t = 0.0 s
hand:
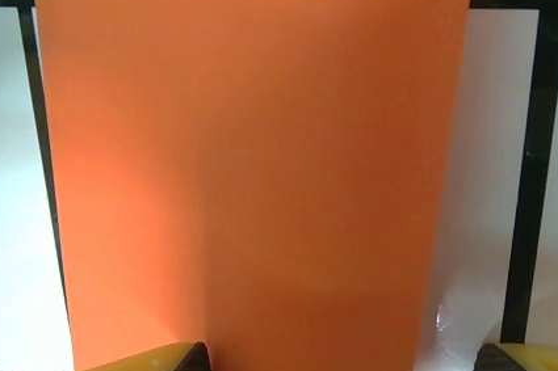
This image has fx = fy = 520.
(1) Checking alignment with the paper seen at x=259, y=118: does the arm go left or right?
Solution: left
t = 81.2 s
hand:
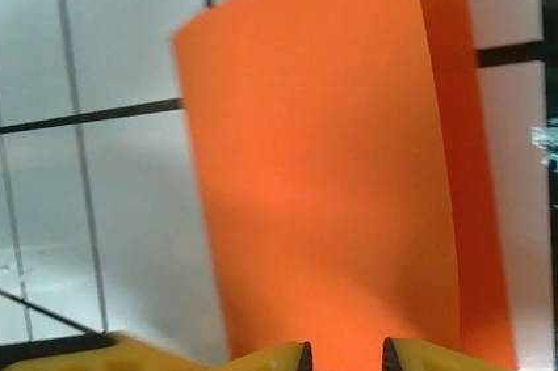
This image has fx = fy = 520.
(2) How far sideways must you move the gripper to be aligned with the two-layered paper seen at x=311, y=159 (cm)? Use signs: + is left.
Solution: 0.9
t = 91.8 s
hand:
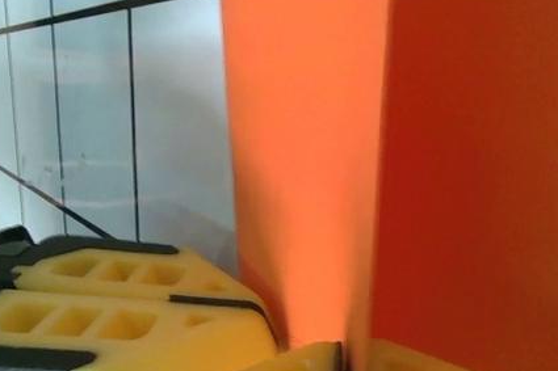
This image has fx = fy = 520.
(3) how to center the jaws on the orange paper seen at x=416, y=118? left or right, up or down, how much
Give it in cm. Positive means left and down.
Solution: (-1.2, -4.0)
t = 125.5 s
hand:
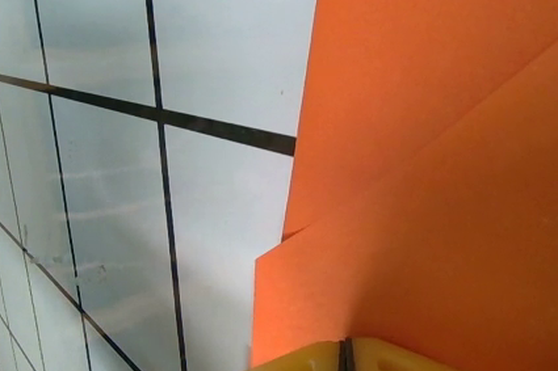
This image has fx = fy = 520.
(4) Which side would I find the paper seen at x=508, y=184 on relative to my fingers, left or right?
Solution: right
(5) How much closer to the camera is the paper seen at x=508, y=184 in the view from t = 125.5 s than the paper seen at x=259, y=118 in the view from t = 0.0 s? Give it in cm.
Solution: 2.1
